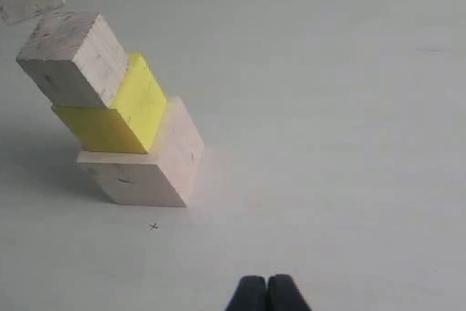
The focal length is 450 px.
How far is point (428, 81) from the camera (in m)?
0.47
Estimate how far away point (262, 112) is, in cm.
49.8
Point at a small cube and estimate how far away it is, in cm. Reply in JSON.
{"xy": [156, 178], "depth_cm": 40.6}
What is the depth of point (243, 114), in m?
0.50
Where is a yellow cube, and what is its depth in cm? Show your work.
Position in the image: (123, 126)
Edge pixels: (81, 141), (160, 89)
Apparent span = √((160 − 81)² + (141 − 89)²) = 95 px
Real span ≈ 8.3 cm
Distance = focal length × real span / apparent span = 450 × 8.3 / 95 = 39.3 cm
